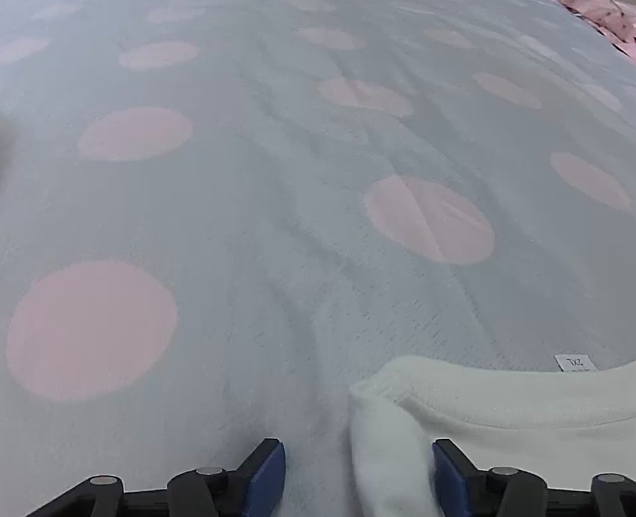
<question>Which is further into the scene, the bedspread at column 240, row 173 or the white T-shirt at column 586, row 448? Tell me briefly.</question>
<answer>I'd go with the bedspread.</answer>
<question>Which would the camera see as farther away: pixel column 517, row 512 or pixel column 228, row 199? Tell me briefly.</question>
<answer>Pixel column 228, row 199, it's more distant.</answer>
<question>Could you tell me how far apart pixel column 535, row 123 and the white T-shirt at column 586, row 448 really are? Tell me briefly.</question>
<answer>My estimate is 12.4 inches.</answer>
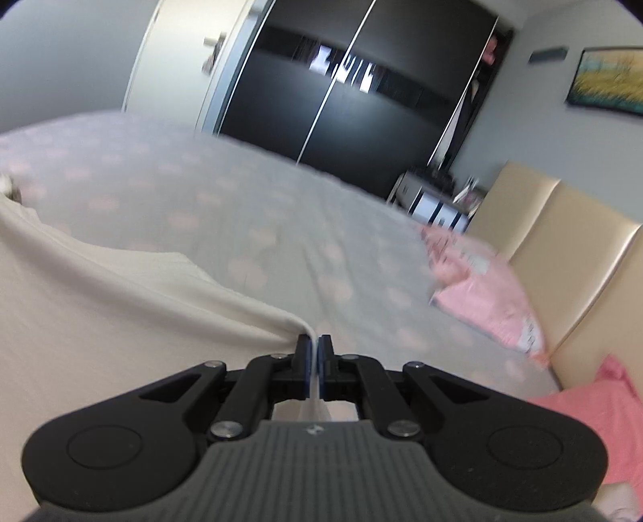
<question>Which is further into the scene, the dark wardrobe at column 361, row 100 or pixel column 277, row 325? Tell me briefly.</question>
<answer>I'd go with the dark wardrobe at column 361, row 100.</answer>
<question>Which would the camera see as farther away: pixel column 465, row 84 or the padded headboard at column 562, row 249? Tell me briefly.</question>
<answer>Pixel column 465, row 84, it's more distant.</answer>
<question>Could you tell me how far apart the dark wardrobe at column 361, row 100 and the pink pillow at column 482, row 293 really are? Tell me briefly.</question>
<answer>My estimate is 68.3 inches.</answer>
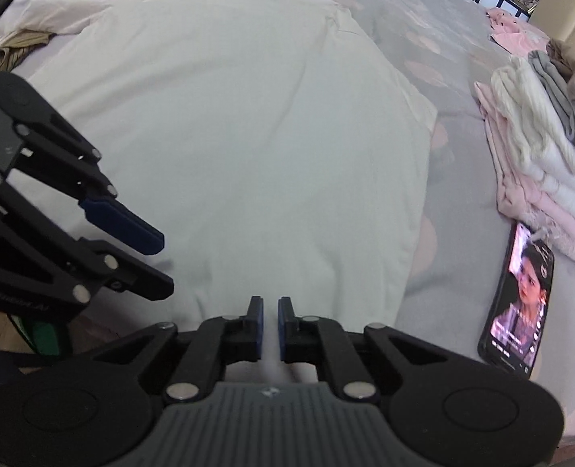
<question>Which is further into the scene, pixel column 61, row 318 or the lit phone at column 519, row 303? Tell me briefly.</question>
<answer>I'd go with the lit phone at column 519, row 303.</answer>
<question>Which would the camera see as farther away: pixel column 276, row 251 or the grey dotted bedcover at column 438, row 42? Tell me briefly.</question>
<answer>The grey dotted bedcover at column 438, row 42, it's more distant.</answer>
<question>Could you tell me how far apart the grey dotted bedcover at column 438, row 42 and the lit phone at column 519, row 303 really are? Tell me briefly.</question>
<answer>My estimate is 20.3 inches.</answer>
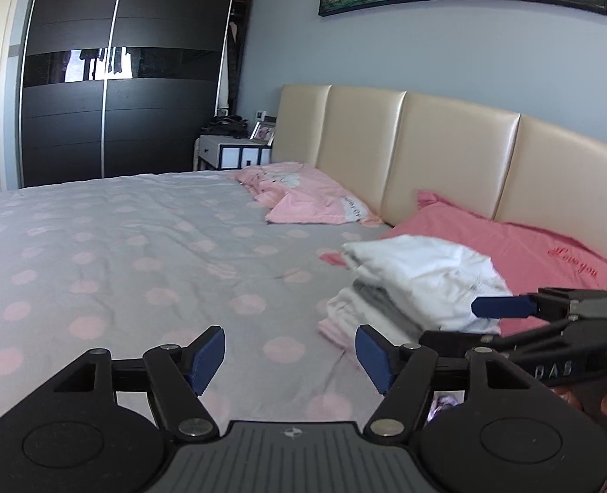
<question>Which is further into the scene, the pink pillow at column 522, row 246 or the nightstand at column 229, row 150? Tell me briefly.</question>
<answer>I'd go with the nightstand.</answer>
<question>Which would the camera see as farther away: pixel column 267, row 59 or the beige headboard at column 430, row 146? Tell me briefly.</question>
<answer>Pixel column 267, row 59, it's more distant.</answer>
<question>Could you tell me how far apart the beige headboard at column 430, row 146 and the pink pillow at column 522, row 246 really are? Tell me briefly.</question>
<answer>My estimate is 19.5 inches.</answer>
